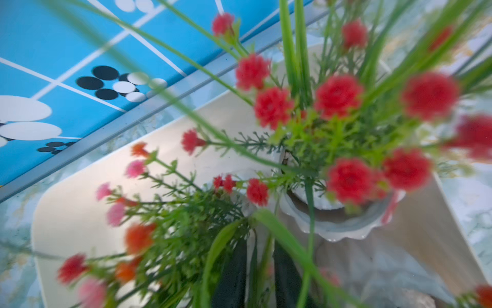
what's the forward distance to the storage box seen at x=80, y=213 from the fingertips along the gripper's axis
[A] 0.058 meters
[B] 0.162 meters
[C] 0.097 meters
[D] 0.269 meters
[C] 0.097 meters

Am I, at my fingertips, closer than 0.14 meters to the red-flowered pot seen at x=340, y=226?
[A] No
[B] Yes
[B] Yes

Left/right offset of the storage box seen at x=80, y=213 with respect to the end effector?
[A] right: 0.220 meters
[B] left: 0.220 meters
[B] left: 0.220 meters

